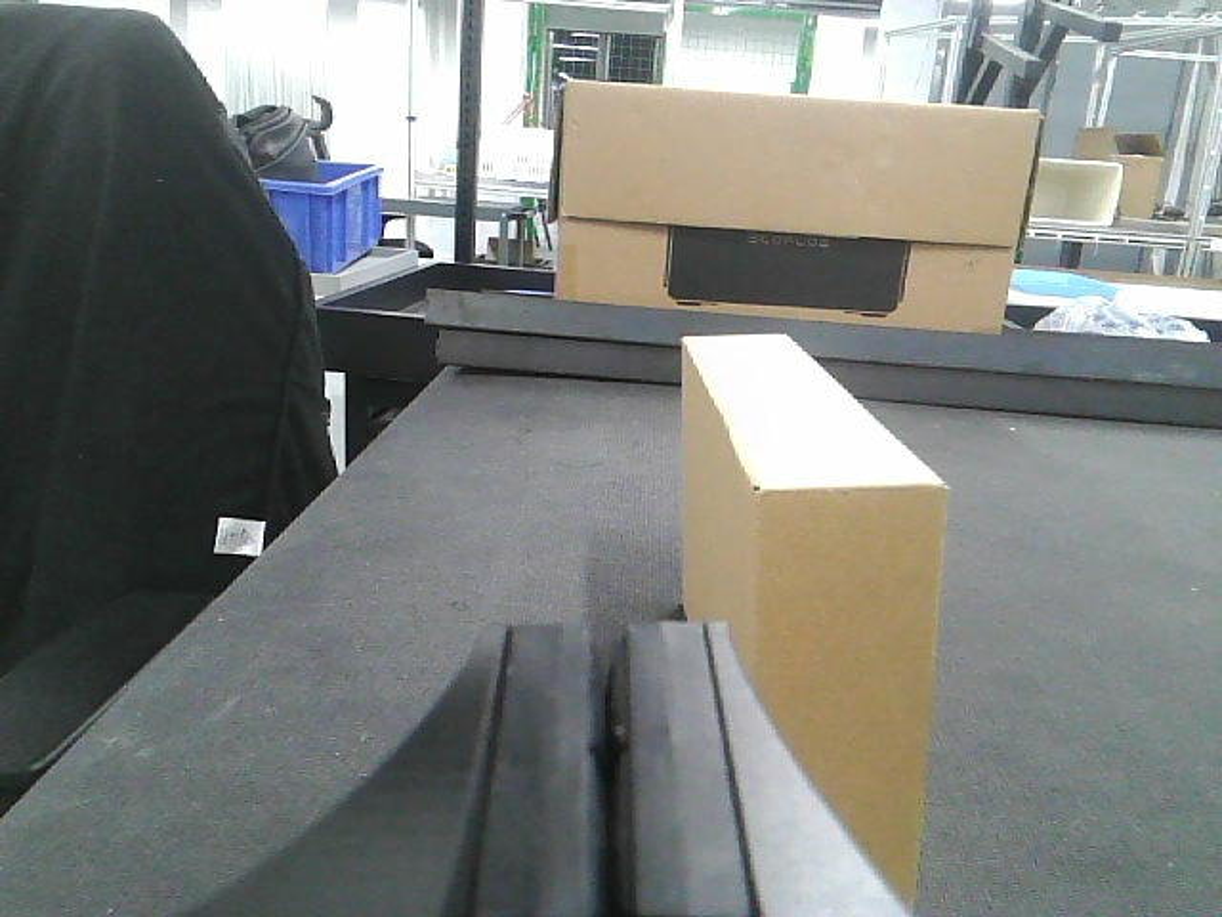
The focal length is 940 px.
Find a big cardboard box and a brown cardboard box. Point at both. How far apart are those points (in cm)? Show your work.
Big cardboard box: pixel (718, 201), depth ≈ 95.2 cm
Brown cardboard box: pixel (812, 514), depth ≈ 24.8 cm
Gap across the image ≈ 25.4 cm
Depth gap = 95.2 - 24.8 = 70.4 cm
Distance = √(gap across the image² + depth gap²) = √(25.4² + 70.4²) = 74.8 cm
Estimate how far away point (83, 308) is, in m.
0.814
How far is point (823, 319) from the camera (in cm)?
96.0
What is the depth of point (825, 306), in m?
0.987
